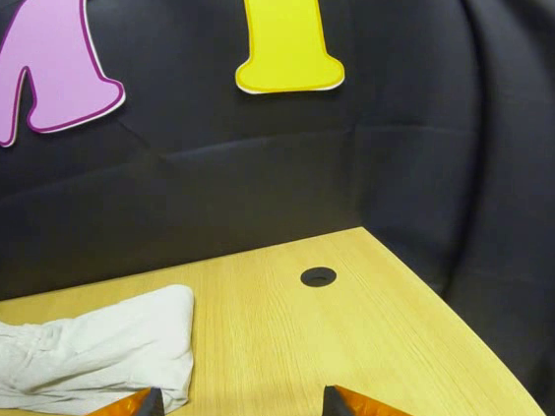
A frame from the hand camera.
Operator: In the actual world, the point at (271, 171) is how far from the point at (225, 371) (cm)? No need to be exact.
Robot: 35 centimeters
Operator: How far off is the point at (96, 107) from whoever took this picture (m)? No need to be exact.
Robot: That's 0.38 meters.
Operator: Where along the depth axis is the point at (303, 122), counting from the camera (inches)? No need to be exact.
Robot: The depth is 19 inches.
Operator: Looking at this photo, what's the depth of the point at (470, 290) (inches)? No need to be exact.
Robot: It's 21 inches away.
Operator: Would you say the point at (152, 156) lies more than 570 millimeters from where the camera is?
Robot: Nope
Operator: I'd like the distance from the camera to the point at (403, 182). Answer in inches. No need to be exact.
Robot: Estimated at 22 inches.
